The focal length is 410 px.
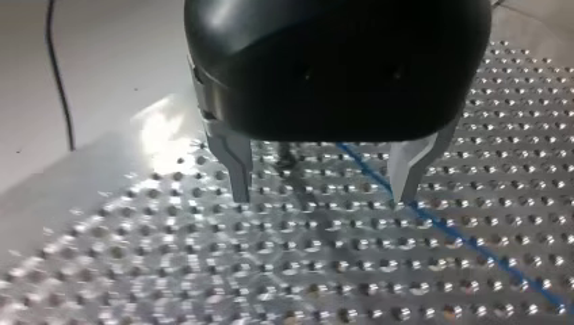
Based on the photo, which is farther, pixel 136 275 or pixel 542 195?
pixel 542 195

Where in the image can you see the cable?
(459, 234)

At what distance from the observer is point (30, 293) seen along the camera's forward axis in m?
0.23

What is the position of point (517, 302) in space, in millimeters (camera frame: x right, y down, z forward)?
(123, 69, 224)

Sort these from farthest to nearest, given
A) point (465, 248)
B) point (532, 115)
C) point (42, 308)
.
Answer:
point (532, 115), point (465, 248), point (42, 308)

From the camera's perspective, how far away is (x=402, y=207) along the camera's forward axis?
0.861ft

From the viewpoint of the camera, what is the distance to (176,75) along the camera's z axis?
0.35 metres

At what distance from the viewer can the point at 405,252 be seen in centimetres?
24.2

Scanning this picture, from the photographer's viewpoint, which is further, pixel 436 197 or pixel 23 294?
pixel 436 197

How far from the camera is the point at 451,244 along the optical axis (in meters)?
0.25

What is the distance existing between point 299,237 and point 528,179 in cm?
16.2

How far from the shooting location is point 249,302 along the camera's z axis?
22.3 cm

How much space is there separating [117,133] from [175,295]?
0.457ft

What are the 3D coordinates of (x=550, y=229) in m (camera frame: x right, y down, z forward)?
(0.159, 0.033, 0.253)

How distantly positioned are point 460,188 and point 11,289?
10.86 inches

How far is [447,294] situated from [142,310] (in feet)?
0.54

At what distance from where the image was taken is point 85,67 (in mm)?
355

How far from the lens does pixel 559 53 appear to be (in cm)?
37.5
